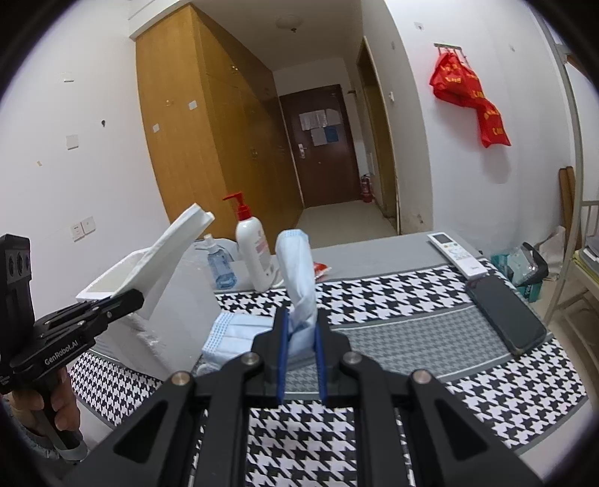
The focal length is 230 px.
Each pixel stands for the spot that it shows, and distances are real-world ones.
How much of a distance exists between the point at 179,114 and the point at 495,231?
2319 millimetres

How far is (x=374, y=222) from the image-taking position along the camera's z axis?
2.72 meters

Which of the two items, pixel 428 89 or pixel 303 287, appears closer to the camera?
pixel 303 287

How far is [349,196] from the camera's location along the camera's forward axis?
380.2 centimetres

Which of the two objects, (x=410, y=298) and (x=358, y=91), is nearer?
(x=410, y=298)

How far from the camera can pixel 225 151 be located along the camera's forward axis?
1.43 m

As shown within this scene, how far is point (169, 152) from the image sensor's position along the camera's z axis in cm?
134.3

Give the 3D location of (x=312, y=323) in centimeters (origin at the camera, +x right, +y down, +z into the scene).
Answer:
(0.6, 3.3, 10.8)

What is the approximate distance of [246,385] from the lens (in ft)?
0.22

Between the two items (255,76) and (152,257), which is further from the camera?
(255,76)

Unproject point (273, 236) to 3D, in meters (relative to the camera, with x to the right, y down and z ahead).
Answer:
(-0.258, -0.185, 2.244)

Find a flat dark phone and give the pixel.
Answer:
(505,315)

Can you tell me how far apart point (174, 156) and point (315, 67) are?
3.05m

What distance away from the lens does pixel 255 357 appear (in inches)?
3.04

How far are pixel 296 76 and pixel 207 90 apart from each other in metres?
2.63

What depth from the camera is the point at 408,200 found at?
1686mm

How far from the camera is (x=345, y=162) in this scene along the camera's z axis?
11.658ft

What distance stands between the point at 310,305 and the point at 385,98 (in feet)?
6.71
